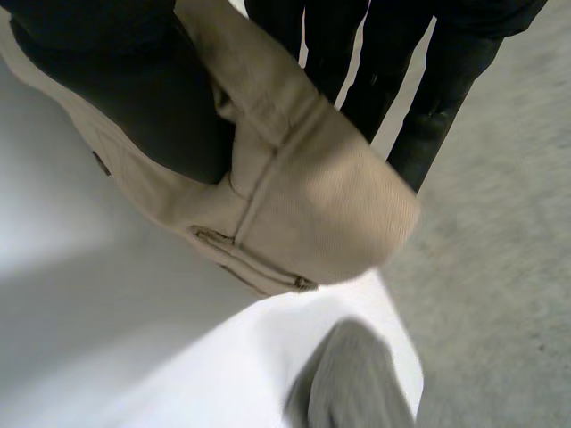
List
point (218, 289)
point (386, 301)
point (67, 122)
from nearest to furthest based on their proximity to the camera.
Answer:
point (67, 122) < point (218, 289) < point (386, 301)

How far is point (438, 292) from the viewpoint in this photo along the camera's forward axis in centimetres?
67.0

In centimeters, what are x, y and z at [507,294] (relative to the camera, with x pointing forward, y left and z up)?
(61.2, -39.5, -14.7)

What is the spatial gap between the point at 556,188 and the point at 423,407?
0.492m

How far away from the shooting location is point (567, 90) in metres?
0.532

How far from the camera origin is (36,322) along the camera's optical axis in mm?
219

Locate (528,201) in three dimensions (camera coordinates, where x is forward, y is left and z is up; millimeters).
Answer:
(577, -408, 17)

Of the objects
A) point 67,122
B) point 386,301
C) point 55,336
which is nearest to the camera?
point 55,336

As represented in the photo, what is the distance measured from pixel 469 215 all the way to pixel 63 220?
0.616 metres

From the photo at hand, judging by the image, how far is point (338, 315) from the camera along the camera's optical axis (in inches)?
20.30

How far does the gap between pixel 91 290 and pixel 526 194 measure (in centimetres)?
63.8

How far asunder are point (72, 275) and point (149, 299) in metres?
0.062

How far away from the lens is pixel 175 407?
26.7 centimetres

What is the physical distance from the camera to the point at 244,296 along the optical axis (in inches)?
14.76

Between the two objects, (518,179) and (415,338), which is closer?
(518,179)

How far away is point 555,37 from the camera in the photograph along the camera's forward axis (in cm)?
53.1

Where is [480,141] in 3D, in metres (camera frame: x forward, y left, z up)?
(0.599, -0.340, 0.120)

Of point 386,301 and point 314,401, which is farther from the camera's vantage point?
point 386,301

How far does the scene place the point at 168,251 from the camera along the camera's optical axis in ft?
1.056

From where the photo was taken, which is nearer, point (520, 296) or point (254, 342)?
point (254, 342)

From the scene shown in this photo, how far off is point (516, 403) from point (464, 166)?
0.440 metres

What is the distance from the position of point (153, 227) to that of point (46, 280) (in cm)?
9.9

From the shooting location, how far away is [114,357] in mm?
247
